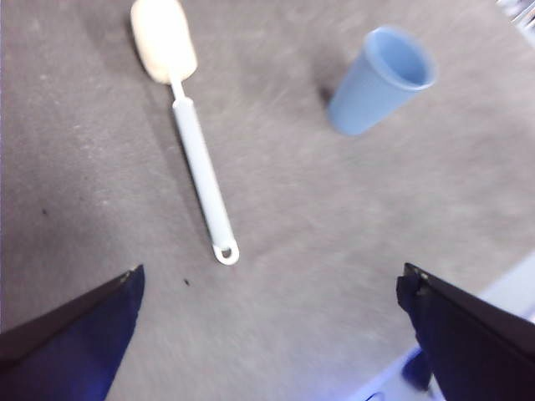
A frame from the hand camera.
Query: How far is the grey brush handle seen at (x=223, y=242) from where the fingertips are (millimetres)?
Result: 208
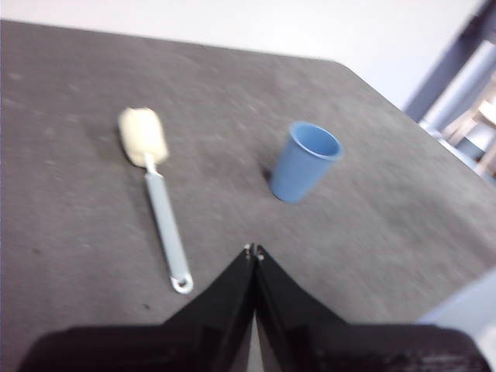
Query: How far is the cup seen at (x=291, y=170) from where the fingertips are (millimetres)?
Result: 388
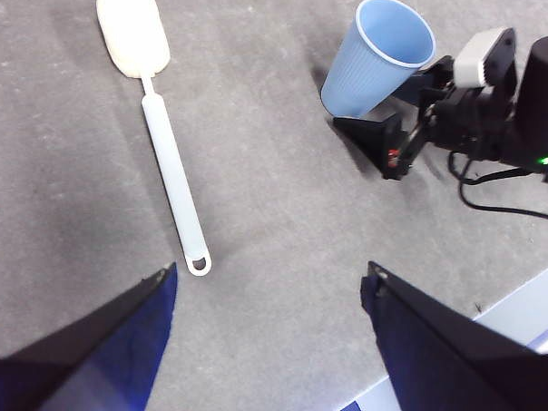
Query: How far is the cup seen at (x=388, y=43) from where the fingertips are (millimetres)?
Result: 375
